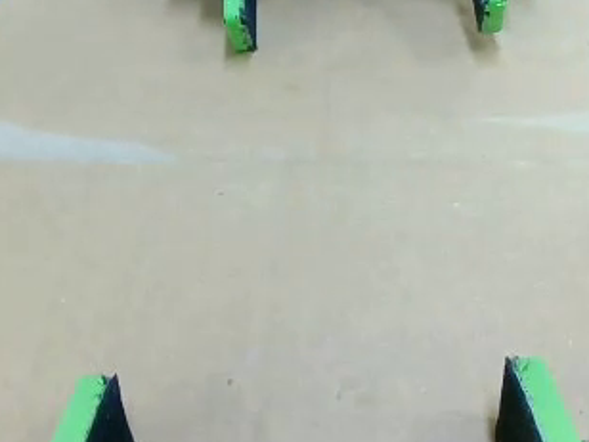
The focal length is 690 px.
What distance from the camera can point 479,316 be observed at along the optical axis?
170 millimetres

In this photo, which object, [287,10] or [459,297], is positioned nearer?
[459,297]

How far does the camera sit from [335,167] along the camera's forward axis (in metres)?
0.207

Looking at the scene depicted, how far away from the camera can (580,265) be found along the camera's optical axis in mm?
178

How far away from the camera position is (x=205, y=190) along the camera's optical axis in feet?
0.666

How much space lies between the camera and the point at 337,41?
251mm

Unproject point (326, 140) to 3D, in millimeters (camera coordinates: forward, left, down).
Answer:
(215, -10, -25)

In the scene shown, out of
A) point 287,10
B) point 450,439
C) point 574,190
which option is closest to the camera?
point 450,439

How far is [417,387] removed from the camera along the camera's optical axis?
0.158 meters

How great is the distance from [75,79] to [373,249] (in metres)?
0.132

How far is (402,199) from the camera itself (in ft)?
0.648

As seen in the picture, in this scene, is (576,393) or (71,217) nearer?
(576,393)

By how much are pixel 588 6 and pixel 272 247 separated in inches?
6.96

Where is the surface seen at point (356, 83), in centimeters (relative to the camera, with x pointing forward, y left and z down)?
(23.4, -2.1, -4.7)

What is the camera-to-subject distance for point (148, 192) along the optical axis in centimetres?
20.4

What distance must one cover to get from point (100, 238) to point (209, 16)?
0.117 m

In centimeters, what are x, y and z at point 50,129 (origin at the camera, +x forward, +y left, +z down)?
(22.5, 8.3, -3.1)

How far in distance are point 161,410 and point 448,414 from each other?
0.217 ft

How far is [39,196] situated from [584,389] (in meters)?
0.163

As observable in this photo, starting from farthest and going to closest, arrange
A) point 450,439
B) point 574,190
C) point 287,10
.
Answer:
point 287,10 → point 574,190 → point 450,439

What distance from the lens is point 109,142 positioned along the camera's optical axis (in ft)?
0.720

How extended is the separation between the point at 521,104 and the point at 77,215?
0.485 feet
